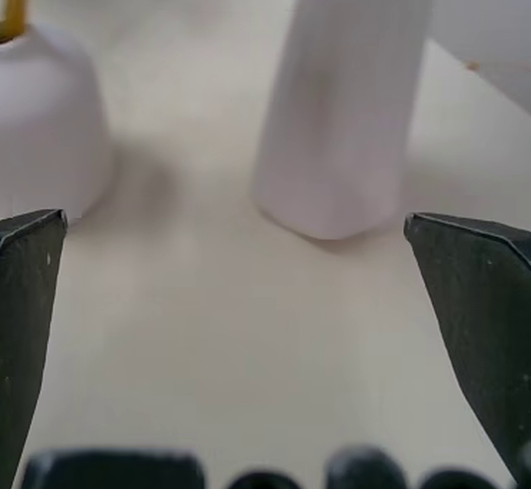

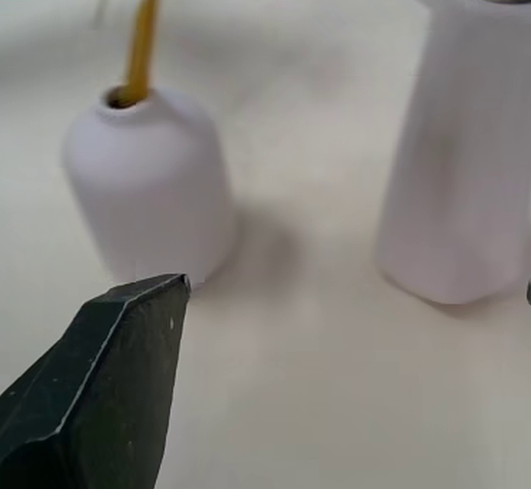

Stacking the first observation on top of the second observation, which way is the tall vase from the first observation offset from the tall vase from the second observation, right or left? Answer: Left
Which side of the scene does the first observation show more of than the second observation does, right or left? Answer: Right
